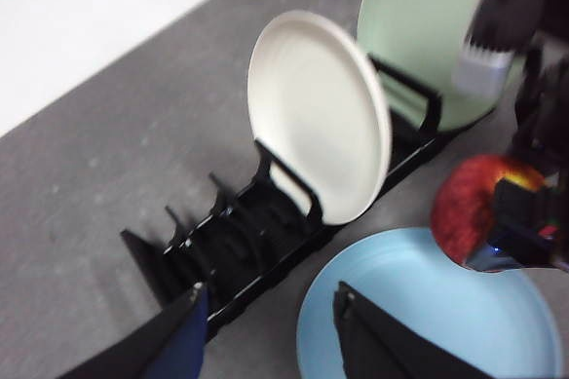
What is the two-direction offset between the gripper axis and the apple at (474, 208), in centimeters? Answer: It's 13.7 cm right and 3.4 cm down in the gripper's frame.
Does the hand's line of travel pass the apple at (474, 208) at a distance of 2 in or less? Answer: No.
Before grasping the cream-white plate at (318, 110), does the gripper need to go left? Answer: No.
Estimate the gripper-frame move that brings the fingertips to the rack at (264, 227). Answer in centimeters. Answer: Measured from the fingertips in the tool frame, the rack at (264, 227) lies 0.8 cm left, 11.8 cm down and 33.2 cm forward.
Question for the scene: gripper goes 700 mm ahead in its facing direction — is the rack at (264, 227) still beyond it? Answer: No.
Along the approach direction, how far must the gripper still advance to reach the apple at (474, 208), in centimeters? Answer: That'd be 16.5 cm.
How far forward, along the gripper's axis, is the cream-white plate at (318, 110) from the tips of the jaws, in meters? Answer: Looks like 0.327 m.
